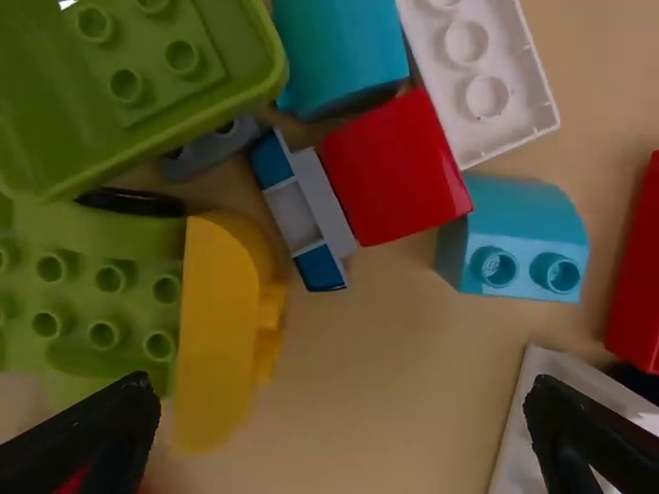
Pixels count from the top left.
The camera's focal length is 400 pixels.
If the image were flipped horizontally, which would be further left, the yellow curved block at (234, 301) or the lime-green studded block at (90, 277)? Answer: the yellow curved block
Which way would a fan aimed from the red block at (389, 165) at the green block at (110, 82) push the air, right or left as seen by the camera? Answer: left
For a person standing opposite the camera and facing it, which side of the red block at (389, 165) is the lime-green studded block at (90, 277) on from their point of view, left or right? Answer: right
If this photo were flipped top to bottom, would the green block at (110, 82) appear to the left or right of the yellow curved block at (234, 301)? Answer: left
